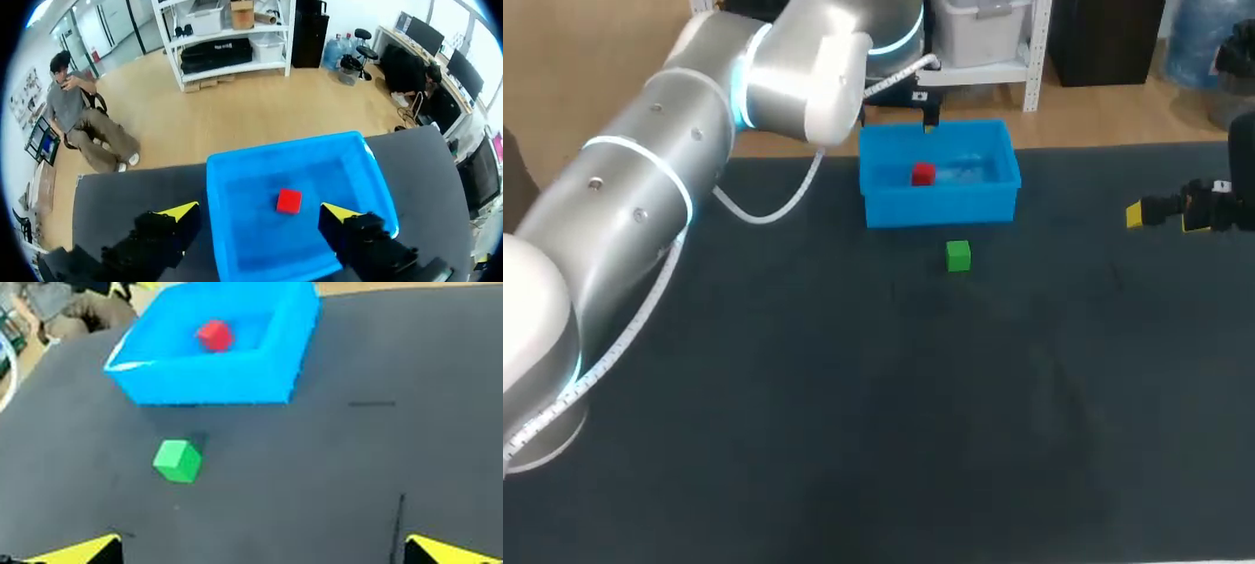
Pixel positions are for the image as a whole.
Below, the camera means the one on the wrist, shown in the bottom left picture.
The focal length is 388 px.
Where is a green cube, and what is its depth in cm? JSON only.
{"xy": [176, 461], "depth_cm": 35.0}
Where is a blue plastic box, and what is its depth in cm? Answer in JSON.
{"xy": [263, 364], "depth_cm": 34.4}
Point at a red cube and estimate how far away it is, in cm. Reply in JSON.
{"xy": [214, 333], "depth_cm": 46.1}
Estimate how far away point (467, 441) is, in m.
0.282
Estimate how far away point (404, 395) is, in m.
0.337
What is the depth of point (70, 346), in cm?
73.8
